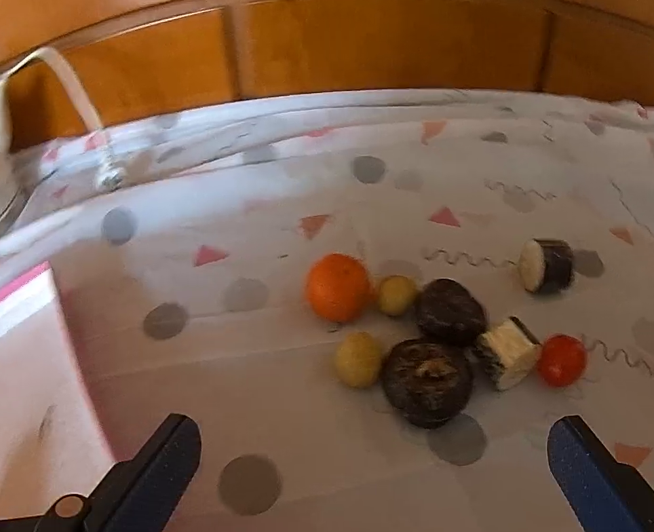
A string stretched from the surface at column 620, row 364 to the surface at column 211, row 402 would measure 9.6 inches.
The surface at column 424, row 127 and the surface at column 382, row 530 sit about 13.1 inches from each other.
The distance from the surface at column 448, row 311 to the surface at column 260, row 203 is 7.4 inches.
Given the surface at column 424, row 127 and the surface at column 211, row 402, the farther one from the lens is the surface at column 424, row 127.
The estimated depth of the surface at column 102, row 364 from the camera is 8.9 inches.
